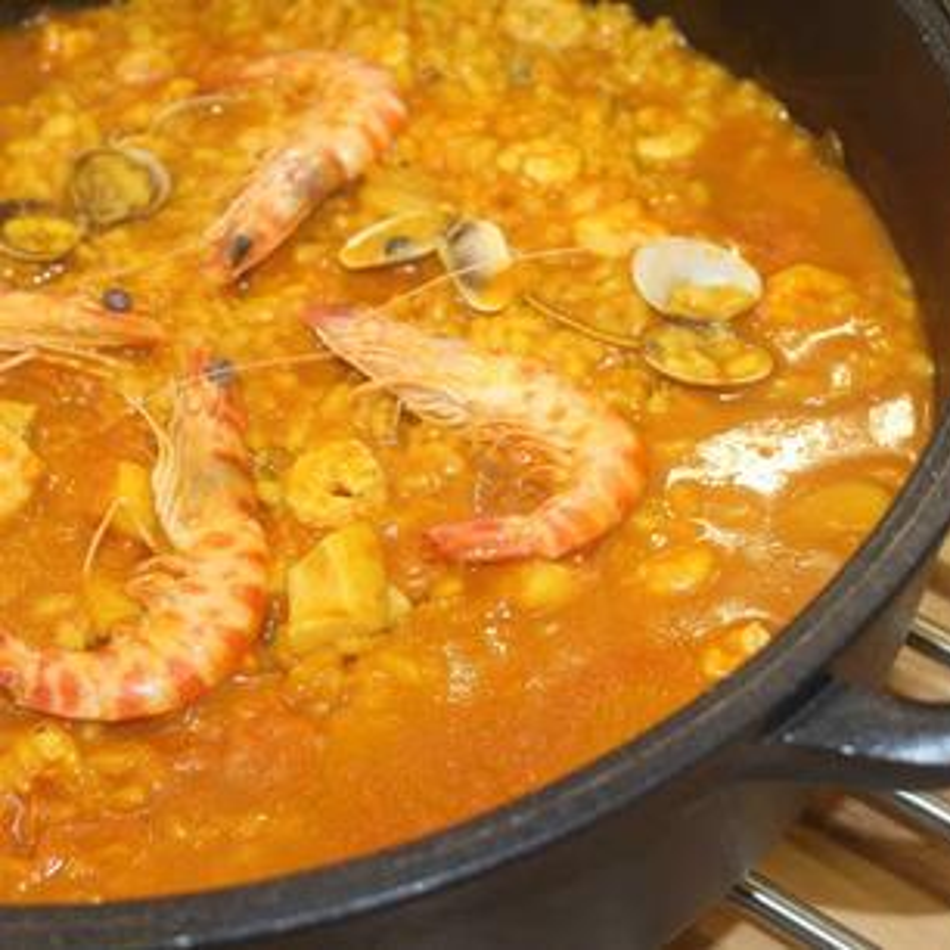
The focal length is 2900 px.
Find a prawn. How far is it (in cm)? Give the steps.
Position in the image: (510, 414)
Opposite edges: (318, 308), (619, 520)
Span in the image = sqrt((619 - 318)^2 + (520 - 308)^2) = 368 px
Real span: about 8.6 cm
Depth = focal length * real span / span in the image = 2900 * 8.6 / 368 = 67.8 cm
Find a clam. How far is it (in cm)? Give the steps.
Position in the image: (706, 355)
Opposite edges: (641, 343), (771, 367)
Span in the image = sqrt((771 - 641)^2 + (367 - 343)^2) = 132 px
Real span: about 3.2 cm
Depth = focal length * real span / span in the image = 2900 * 3.2 / 132 = 70.3 cm
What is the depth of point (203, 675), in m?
0.630
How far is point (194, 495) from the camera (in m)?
0.658
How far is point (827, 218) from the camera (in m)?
0.747
